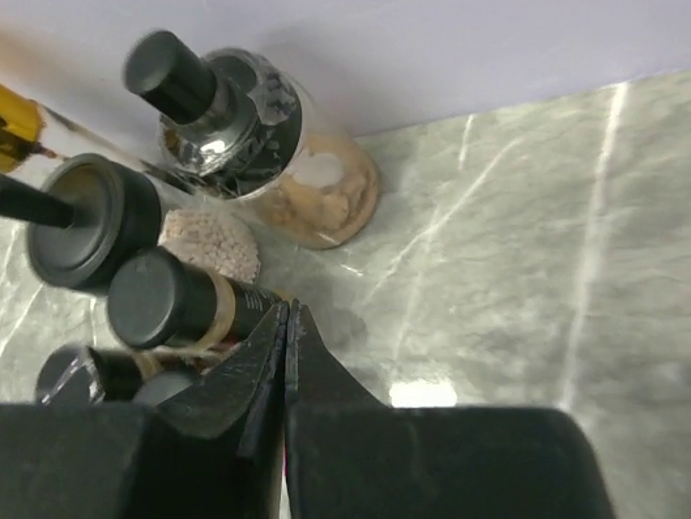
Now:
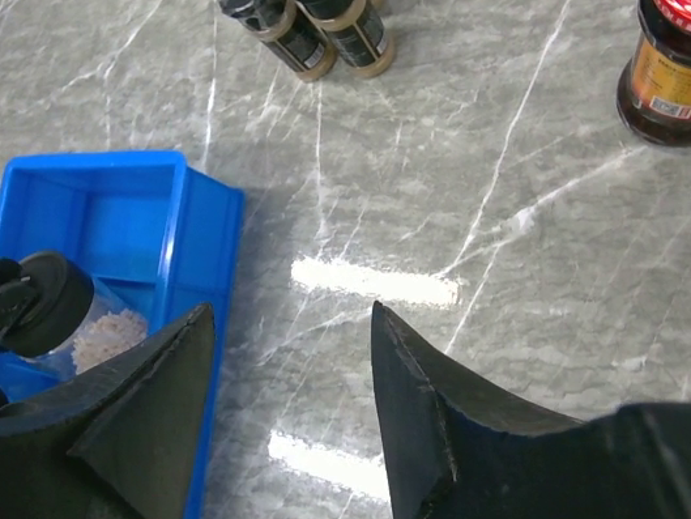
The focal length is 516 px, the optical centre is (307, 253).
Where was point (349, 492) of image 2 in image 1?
out of view
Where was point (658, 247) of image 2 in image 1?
out of view
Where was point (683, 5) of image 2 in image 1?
out of view
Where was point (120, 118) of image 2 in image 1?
out of view
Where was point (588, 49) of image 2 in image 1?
[625, 432]
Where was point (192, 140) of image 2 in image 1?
out of view
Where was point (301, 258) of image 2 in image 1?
out of view
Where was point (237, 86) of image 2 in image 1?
hidden
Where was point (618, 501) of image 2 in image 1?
on the gripper
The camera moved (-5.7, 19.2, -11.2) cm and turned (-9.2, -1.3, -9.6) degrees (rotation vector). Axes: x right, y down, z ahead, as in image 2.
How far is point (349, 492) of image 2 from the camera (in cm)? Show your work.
In image 1: out of view, so can't triangulate
Depth ≈ 35.0 cm
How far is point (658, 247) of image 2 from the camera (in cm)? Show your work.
In image 1: out of view, so can't triangulate
Depth ≈ 29.4 cm
